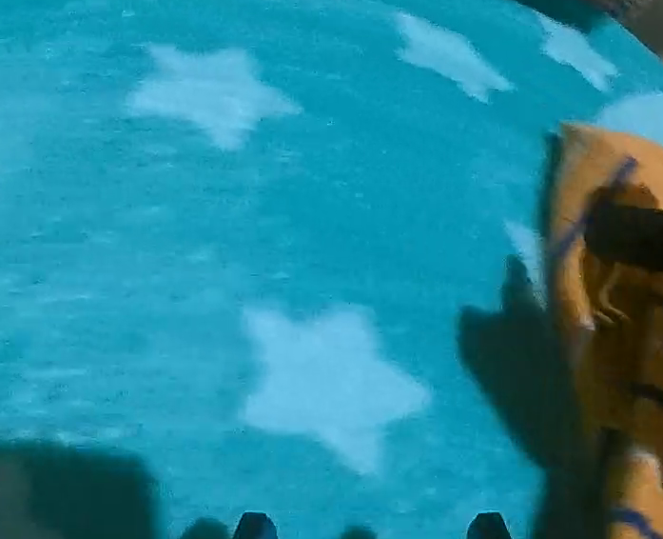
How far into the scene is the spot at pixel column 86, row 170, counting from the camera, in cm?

17.7

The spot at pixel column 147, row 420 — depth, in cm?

15.0

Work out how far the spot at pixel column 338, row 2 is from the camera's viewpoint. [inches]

9.9

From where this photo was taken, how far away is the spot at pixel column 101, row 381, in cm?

15.1

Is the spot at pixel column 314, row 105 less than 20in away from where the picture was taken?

yes

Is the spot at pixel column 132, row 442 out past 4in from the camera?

yes

